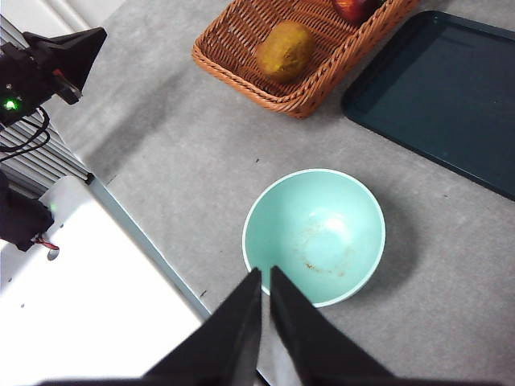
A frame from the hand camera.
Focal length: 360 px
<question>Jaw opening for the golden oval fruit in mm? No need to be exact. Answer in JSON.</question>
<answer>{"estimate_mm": 70}</answer>
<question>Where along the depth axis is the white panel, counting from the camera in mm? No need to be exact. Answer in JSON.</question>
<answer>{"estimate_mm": 414}</answer>
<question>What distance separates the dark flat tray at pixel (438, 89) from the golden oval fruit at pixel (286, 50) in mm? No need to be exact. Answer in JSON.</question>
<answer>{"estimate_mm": 165}</answer>
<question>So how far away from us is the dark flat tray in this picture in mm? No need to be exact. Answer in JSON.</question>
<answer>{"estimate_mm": 372}</answer>
